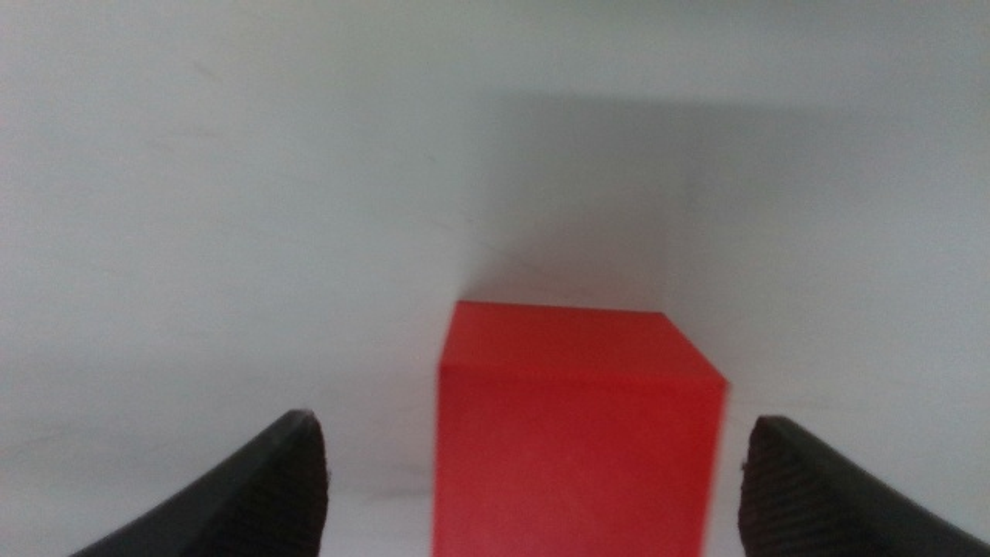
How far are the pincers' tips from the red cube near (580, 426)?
about 0.5 in
